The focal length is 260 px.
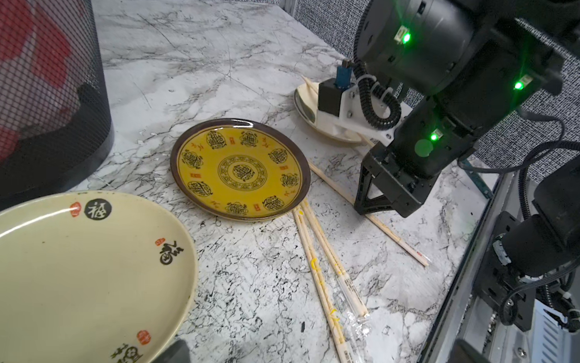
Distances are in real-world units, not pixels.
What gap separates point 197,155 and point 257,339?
19.1cm

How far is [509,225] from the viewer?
362mm

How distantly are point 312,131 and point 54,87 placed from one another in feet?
0.92

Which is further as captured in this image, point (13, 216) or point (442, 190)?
point (442, 190)

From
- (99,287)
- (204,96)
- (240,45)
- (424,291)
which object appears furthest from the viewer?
(240,45)

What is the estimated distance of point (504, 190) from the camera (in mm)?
441

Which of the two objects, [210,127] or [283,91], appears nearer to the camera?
[210,127]

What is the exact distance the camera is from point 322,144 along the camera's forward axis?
0.39m

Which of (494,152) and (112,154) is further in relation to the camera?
(494,152)

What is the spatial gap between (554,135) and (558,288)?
311mm

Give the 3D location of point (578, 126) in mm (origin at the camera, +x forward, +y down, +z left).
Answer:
(447, -99, -543)

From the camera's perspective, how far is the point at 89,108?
0.802 feet

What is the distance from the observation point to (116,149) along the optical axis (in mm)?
282

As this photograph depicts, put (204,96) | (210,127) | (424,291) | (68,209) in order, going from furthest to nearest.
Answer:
(204,96), (210,127), (424,291), (68,209)

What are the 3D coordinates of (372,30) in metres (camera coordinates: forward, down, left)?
(0.168, -0.089, -0.053)

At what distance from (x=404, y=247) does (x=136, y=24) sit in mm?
507

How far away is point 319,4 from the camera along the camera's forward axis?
73.6 cm

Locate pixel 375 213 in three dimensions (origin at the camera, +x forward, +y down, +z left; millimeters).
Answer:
(322, 39, -112)

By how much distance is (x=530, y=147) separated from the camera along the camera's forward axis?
503 mm

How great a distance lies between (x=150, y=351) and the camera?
0.546ft

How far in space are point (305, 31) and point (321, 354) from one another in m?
0.67

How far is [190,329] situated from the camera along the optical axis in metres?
0.19

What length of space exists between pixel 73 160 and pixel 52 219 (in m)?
0.05
